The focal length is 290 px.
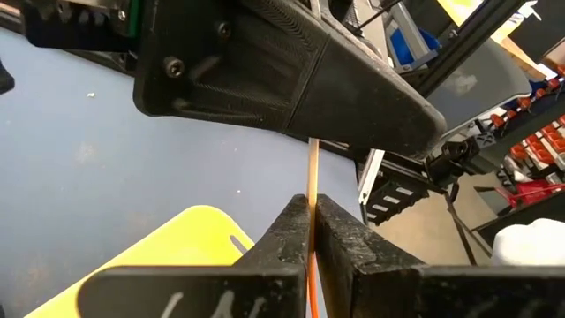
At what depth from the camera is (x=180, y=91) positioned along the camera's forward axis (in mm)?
90

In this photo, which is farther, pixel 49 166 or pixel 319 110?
pixel 49 166

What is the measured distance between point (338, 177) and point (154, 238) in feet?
1.229

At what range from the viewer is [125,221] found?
1.119 feet

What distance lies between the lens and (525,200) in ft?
8.622

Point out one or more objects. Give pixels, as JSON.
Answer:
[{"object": "spoon", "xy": [312, 180]}]

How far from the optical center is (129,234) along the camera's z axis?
0.334 meters

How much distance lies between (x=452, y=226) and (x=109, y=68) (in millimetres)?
2422

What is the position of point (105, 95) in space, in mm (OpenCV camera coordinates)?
(-273, -101, 431)

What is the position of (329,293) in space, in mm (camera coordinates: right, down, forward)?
(13, 38, 82)

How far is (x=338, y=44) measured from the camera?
0.074 metres

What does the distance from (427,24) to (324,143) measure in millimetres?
2381

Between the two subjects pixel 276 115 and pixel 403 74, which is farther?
pixel 403 74

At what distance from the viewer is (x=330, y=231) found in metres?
0.078

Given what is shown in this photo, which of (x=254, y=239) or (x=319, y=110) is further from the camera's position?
(x=254, y=239)

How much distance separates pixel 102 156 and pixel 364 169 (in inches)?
17.62

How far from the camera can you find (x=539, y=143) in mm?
3028

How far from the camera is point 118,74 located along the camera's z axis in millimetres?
466
